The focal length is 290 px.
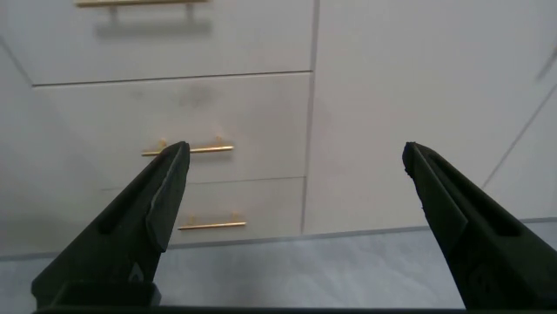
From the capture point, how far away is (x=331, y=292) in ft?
2.374

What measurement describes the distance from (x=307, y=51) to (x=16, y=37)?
15.12 inches

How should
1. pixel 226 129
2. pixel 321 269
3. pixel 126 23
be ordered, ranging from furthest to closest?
pixel 321 269 > pixel 226 129 > pixel 126 23

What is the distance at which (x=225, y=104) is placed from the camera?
470mm

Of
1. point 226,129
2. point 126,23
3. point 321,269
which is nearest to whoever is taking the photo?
point 126,23

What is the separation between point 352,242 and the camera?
2.639ft

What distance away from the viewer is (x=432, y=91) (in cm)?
48.0

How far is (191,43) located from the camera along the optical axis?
1.292 feet

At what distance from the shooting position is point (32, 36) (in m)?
0.370

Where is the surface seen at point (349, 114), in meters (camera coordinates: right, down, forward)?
(0.130, -0.074, 0.509)

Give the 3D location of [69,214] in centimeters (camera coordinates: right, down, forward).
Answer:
(-48.0, 13.4, 65.7)

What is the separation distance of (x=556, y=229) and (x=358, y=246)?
60.6 cm

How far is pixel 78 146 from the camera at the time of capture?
50.5 cm

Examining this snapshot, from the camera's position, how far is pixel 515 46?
42.3cm

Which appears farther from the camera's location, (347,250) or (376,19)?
(347,250)

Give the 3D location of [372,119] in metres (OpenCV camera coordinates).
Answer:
(0.177, -0.066, 0.523)

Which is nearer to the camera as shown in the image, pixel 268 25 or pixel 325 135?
pixel 268 25

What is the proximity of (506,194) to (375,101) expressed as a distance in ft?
1.633

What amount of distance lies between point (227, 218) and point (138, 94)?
14.81 inches

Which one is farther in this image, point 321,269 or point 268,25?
point 321,269

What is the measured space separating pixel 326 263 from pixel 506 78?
0.572 meters

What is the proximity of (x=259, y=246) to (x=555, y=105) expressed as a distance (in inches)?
28.13

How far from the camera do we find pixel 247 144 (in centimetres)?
54.0
